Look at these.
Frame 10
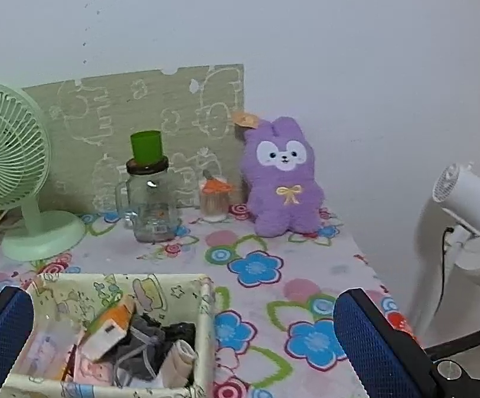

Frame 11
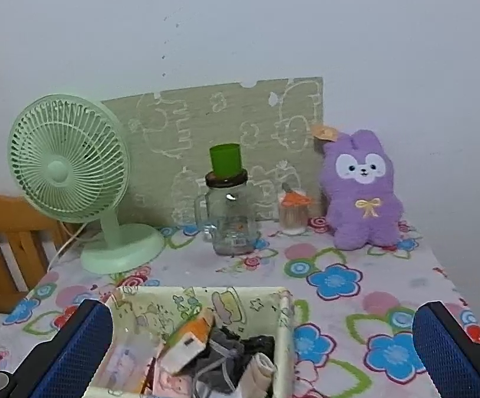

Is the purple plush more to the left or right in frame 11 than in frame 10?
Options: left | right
right

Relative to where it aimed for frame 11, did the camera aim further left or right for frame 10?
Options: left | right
right

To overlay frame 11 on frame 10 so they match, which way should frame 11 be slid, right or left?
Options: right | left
left

